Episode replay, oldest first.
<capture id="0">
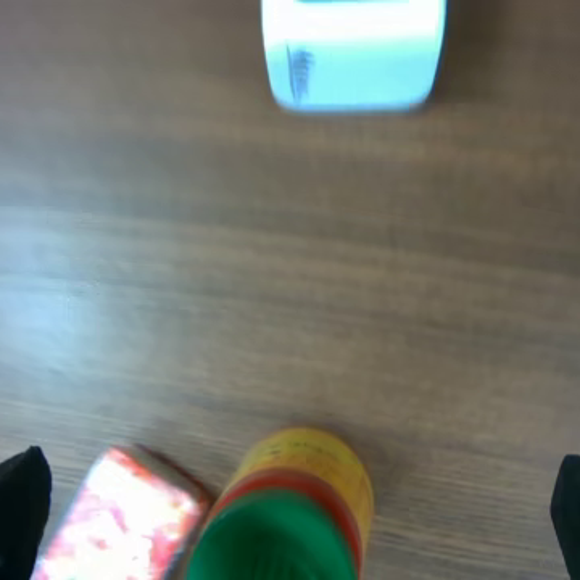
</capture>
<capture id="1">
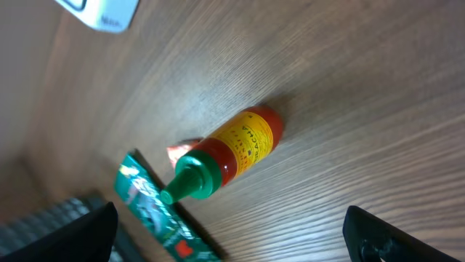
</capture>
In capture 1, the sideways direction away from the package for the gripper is right.
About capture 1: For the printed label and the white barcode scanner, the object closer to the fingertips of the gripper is the printed label.
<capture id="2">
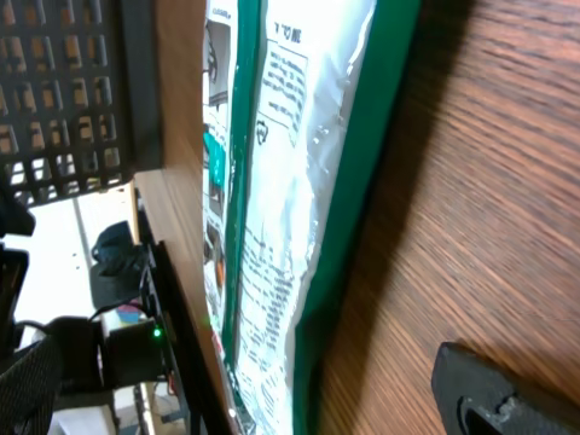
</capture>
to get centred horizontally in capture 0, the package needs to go right.
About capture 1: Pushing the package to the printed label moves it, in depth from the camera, closer
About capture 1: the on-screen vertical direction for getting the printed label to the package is down
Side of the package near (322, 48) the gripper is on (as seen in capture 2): left
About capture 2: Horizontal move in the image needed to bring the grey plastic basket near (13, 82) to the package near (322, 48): right.
